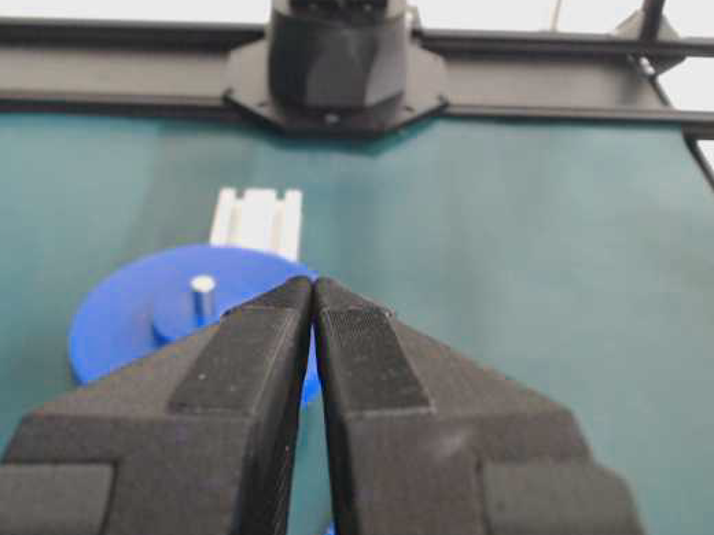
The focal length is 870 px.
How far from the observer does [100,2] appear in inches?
50.35

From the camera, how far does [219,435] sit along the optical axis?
0.090 metres

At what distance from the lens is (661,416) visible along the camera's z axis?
516 mm

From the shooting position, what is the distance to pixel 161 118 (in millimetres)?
830

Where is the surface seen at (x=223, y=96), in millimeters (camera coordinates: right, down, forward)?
(-127, -163, 829)

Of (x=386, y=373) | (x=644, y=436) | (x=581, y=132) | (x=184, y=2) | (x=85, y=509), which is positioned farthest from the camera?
(x=184, y=2)

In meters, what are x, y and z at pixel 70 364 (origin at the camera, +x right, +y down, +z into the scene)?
(-0.173, 0.059, 0.524)

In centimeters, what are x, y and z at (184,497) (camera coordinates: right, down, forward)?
(-1.7, 2.3, 8.5)

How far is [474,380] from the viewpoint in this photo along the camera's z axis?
106mm

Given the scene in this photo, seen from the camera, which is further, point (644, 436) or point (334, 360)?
point (644, 436)

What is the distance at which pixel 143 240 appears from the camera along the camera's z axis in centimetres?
64.9

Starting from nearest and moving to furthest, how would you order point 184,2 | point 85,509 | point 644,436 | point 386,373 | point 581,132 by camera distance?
point 85,509, point 386,373, point 644,436, point 581,132, point 184,2

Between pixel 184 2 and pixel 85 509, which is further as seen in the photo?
pixel 184 2

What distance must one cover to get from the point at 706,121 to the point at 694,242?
22.3 cm

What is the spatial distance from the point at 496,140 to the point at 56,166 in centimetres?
39.7

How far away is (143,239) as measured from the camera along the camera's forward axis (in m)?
0.651

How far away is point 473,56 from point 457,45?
0.081ft

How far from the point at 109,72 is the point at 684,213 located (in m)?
0.571

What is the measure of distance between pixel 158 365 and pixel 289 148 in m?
0.690

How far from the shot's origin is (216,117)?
32.57 inches

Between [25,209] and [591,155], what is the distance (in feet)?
1.613

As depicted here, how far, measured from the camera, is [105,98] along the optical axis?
2.718ft
